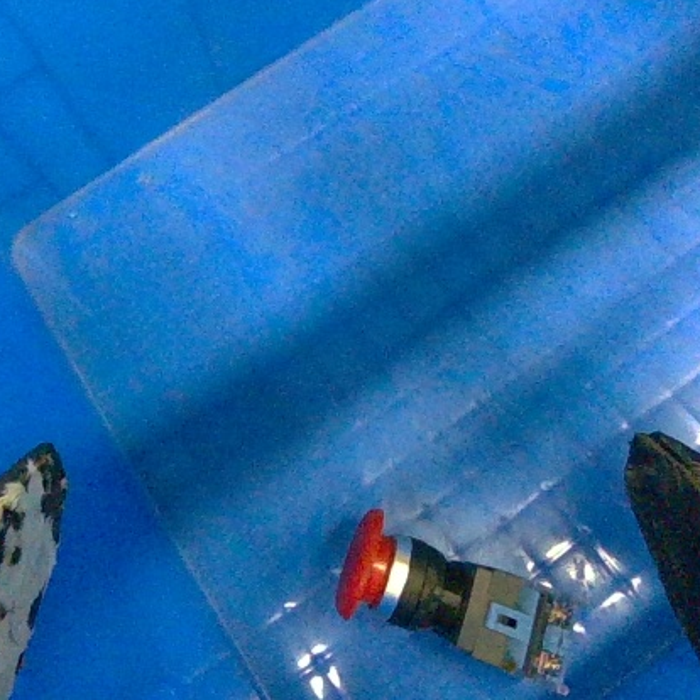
**Question:** What would a ruler say the red button is, lengthwise?
[A] 7.2 centimeters
[B] 15.2 centimeters
[C] 31.8 centimeters
[D] 3.5 centimeters
**Answer:** D

**Question:** the depth at the red button?
[A] 22.8 centimeters
[B] 154.8 centimeters
[C] 43.2 centimeters
[D] 81.8 centimeters
**Answer:** A

